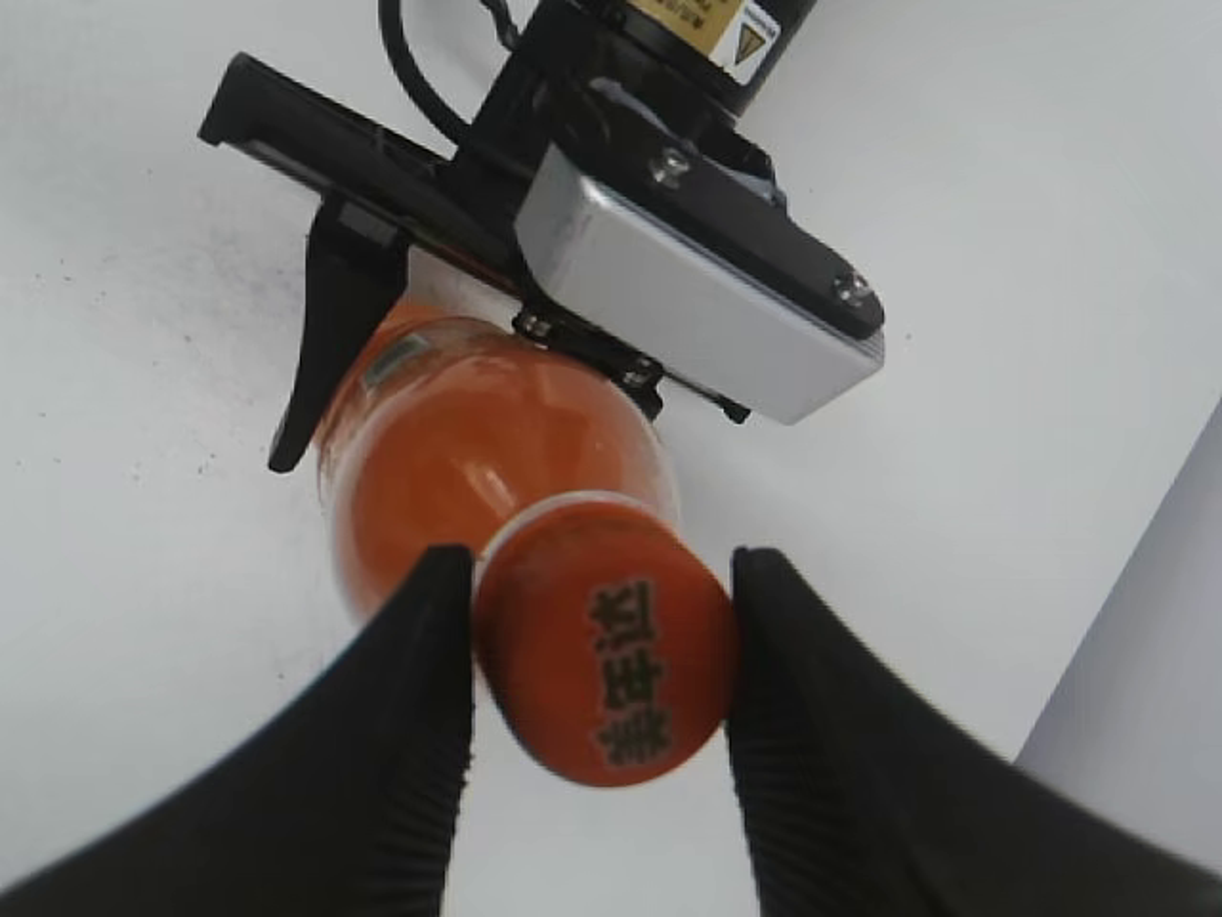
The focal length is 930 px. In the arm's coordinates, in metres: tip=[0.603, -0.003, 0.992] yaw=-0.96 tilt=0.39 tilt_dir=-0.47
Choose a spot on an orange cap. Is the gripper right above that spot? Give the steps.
Orange cap: pixel (608, 660)
Spot straight below the gripper: (606, 620)
Gap right in the picture: about -0.007 m
Gap up in the picture: about 0.005 m, ignoring height (the point only appears below the landing spot because of the viewpoint)
Picture right, in the arm's axes = (cos(yaw), sin(yaw)) = (cos(-0.96), sin(-0.96)) = (0.574, -0.819)
Picture up, in the arm's axes = (-sin(yaw), cos(yaw)) = (0.819, 0.574)
Move = gap right * picture right + gap up * picture up = -0.007 * (0.574, -0.819) + 0.005 * (0.819, 0.574) = (0.000, 0.009) m
New position = tip + move = (0.603, -0.003) + (0.000, 0.009) = (0.603, 0.006) m
Distance to move = sqrt(0.000^2 + 0.009^2) = 0.009 m
Lined up (within 0.02 m)? 0.009 < 0.02, so yes
